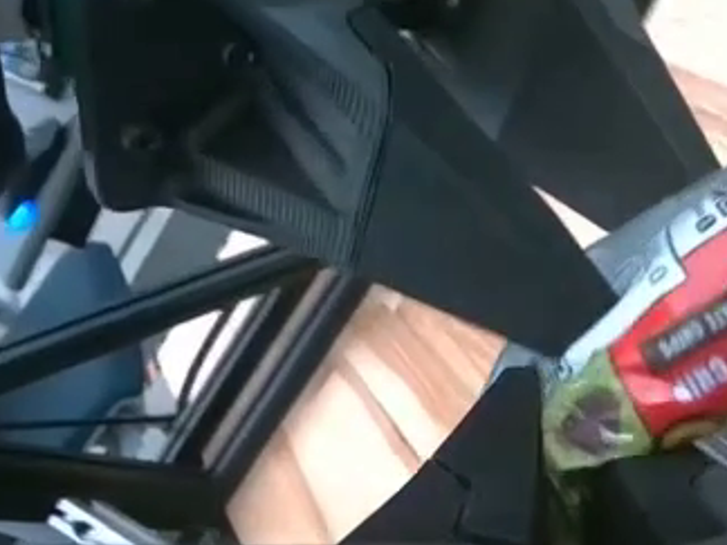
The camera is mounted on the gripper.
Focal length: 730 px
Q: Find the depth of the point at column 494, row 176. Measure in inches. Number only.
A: 3.4
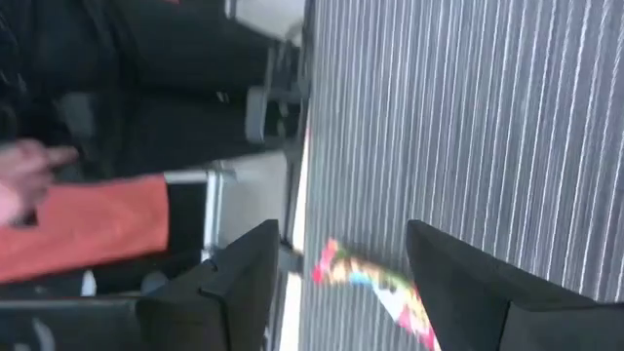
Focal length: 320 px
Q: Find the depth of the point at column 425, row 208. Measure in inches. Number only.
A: 9.2
